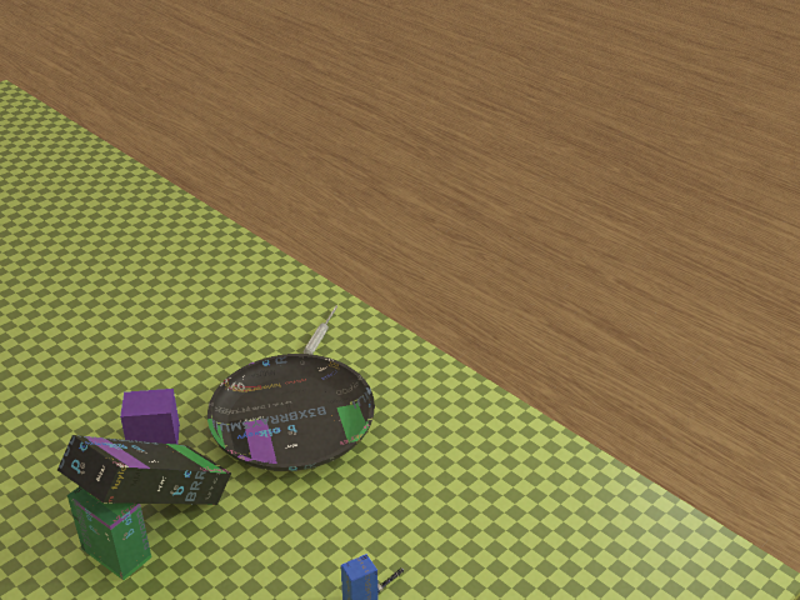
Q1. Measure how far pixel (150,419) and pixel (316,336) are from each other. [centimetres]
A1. 24 centimeters

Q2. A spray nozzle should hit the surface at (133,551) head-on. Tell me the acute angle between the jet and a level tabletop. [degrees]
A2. 0°

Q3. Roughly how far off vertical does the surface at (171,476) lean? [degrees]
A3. 0°

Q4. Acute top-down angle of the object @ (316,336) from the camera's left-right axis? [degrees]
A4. 72°

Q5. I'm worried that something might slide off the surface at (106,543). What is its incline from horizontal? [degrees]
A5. 90°

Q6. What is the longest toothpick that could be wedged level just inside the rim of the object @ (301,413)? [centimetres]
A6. 17 centimeters

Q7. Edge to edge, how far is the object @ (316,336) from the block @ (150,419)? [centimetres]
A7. 17 centimeters

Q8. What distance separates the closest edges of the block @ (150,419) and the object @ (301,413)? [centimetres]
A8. 3 centimeters

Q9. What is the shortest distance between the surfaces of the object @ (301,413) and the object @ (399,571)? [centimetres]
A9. 15 centimeters

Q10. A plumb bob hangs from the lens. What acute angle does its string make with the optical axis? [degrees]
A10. 53°

